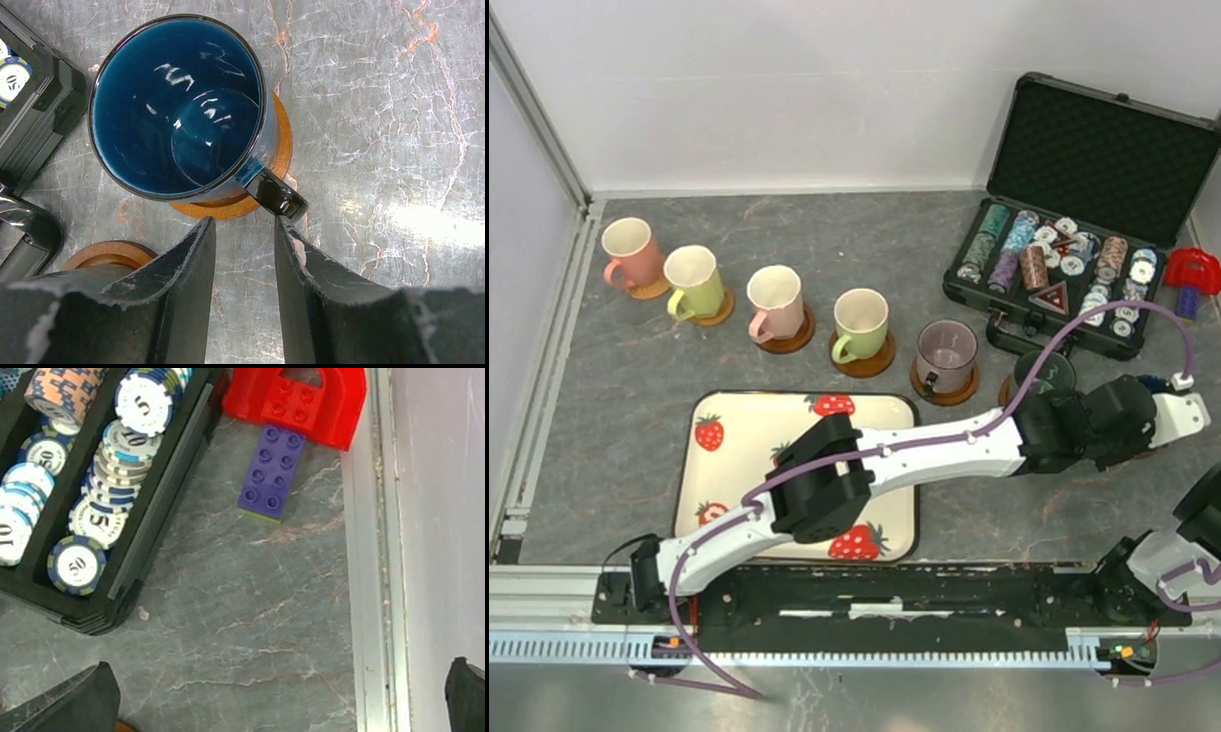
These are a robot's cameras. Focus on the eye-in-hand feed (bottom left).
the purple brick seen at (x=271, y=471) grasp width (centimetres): 3.3
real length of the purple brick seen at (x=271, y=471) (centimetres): 6.3
